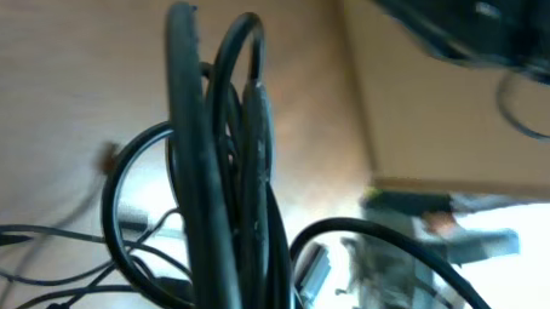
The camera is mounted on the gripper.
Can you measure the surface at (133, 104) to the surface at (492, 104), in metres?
0.69
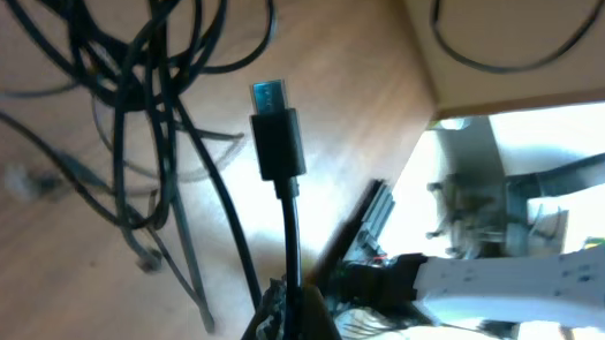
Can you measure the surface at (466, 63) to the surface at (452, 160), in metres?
1.85
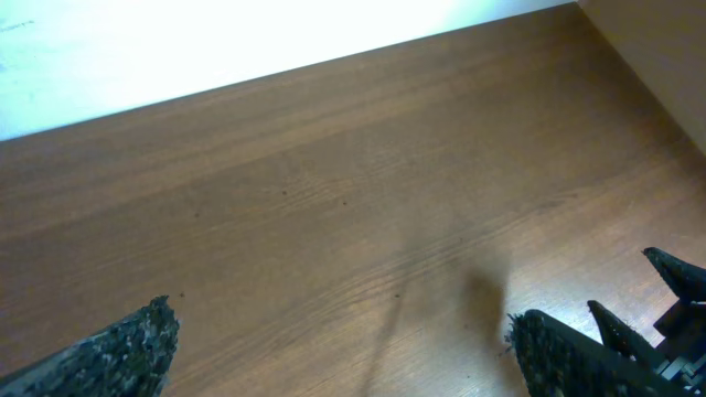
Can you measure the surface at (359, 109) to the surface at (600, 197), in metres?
0.49
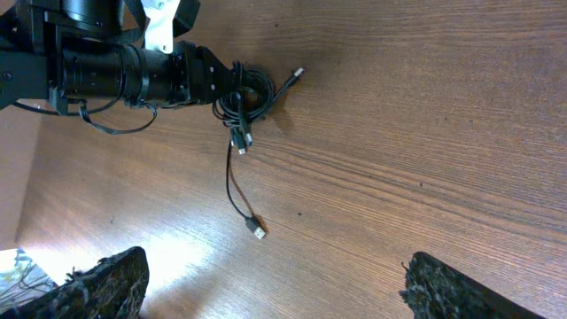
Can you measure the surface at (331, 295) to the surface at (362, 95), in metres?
0.23
